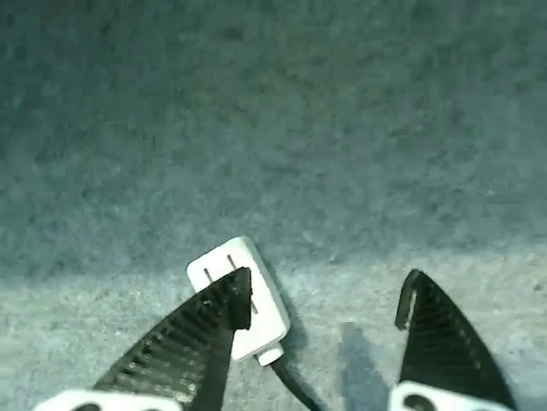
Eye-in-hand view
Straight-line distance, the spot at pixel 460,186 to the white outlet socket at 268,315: 10.2 cm.
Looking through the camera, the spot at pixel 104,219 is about 20.3 cm away.
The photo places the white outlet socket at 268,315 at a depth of 17.2 cm.
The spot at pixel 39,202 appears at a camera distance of 21.0 cm.
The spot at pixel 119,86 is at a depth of 20.1 cm.
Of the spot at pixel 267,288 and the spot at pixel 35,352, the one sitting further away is the spot at pixel 35,352.
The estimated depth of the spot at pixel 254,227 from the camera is 18.8 cm.
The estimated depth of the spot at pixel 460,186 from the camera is 17.0 cm.
